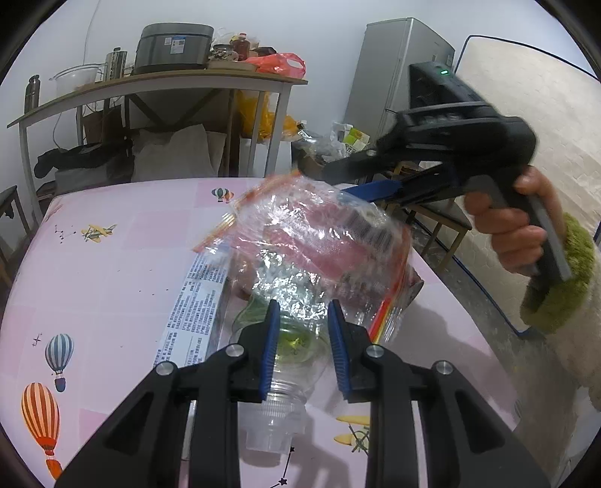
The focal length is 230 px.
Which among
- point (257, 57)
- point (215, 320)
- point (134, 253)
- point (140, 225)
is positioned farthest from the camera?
point (257, 57)

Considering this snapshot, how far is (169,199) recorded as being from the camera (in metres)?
0.344

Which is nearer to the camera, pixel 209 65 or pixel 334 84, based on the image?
pixel 209 65

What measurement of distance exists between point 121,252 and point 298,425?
27.9 centimetres

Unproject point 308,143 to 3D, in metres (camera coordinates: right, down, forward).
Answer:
(0.055, -0.795, 1.543)

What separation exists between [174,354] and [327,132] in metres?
2.237

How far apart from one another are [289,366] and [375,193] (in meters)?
0.148

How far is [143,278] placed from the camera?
0.211 metres

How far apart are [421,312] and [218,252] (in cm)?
24.4

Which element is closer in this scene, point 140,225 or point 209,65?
point 140,225

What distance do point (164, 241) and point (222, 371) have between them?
10.05 inches

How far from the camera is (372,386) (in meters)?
0.064

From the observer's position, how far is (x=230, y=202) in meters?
0.365

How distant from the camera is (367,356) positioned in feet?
0.239

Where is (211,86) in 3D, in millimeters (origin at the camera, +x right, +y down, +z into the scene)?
(-272, -508, 529)

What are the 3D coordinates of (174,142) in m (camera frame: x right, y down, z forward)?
(-0.650, -0.572, 0.958)

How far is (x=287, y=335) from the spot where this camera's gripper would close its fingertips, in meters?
0.017

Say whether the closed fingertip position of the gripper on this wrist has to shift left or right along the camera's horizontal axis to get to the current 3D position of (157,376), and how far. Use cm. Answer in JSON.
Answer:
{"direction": "left", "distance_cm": 4.8}

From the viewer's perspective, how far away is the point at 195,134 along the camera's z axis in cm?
103.8

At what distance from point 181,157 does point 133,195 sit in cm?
83.5

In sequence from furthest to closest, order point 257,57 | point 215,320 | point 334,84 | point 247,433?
point 334,84 → point 257,57 → point 215,320 → point 247,433

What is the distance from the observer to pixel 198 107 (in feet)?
3.970

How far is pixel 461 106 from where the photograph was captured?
3.55 inches

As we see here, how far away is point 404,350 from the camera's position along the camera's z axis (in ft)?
0.676

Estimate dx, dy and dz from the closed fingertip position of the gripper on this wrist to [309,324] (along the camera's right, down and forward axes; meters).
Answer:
(0.006, 0.010, 0.011)

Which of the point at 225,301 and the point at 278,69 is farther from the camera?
the point at 278,69

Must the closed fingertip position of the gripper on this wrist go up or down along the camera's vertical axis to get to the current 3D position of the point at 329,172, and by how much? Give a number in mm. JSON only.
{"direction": "up", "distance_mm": 91}
